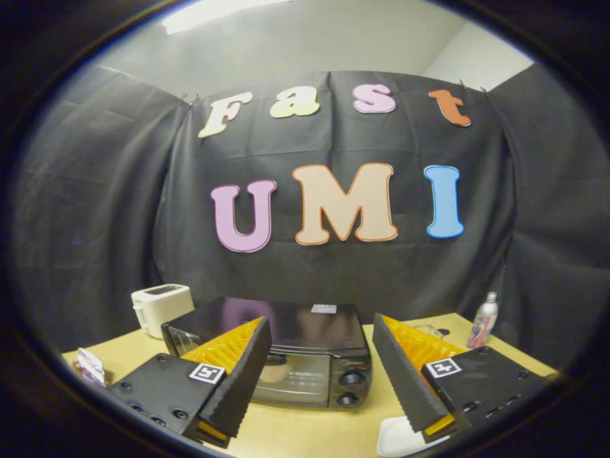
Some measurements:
<question>What distance is there between point (421, 177) and the small bottle seen at (483, 320) (metres)? Round it. Leave out the unit.</question>
<answer>0.58</answer>
<question>I'm wondering how far the white pop-up toaster seen at (161, 308) is from the black toaster oven seen at (293, 356). I need it in metres. Round it. Leave out the unit.</question>
<answer>0.51</answer>
<question>Length of the straight line joining point (194, 312) and point (196, 179) (metres)? Round it. Leave out the unit.</question>
<answer>0.72</answer>
<question>Could you estimate how far the small bottle seen at (483, 320) is from the camera (metres)? Round it. Leave out the unit.</question>
<answer>0.32</answer>
